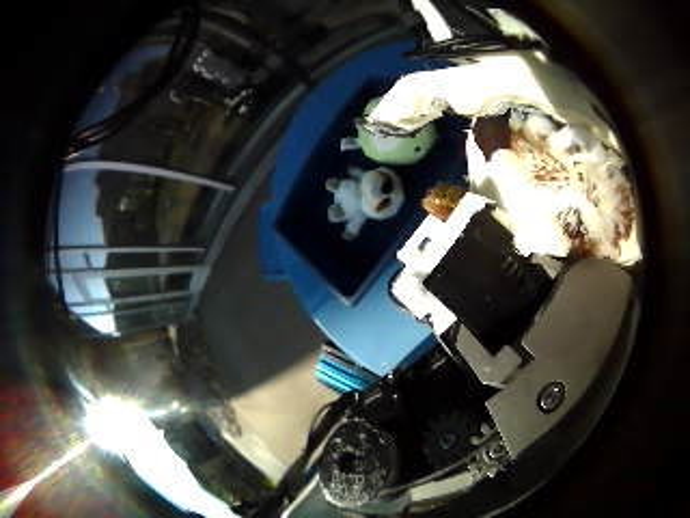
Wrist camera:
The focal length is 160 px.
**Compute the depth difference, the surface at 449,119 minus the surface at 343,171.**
-0.14 m

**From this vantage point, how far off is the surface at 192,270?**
1.87 m

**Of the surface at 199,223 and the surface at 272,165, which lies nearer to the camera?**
The surface at 272,165

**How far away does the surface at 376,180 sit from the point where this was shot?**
0.24 m

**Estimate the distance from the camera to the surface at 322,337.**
1.26 m

